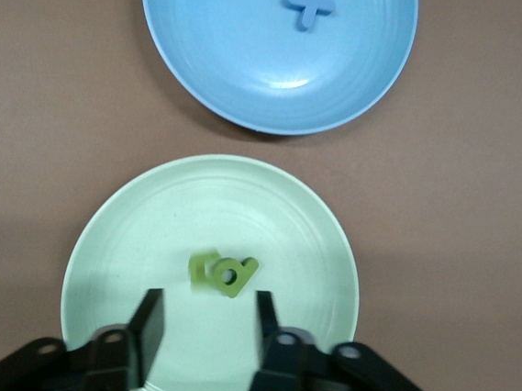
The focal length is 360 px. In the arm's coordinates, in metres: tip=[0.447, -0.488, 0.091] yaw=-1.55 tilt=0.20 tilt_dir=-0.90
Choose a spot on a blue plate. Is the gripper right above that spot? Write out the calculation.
Blue plate: pixel (288, 48)
Spot straight below the gripper: (197, 278)
Gap right in the image ≈ 0.071 m
Gap up in the image ≈ 0.168 m
Image right, in the arm's axes = (cos(yaw), sin(yaw)) = (cos(-1.55), sin(-1.55)) = (0.021, -1.000)
Image up, in the arm's axes = (-sin(yaw), cos(yaw)) = (1.000, 0.021)
Move = gap right · image right + gap up · image up = 0.071 · (0.021, -1.000) + 0.168 · (1.000, 0.021) = (0.169, -0.067) m
Target = tip + move = (0.447, -0.488) + (0.169, -0.067) = (0.616, -0.555) m
Distance to move = √(0.169² + (-0.067)²) = 0.182 m
Lined up (within 0.02 m)? 0.182 ≥ 0.02, so no
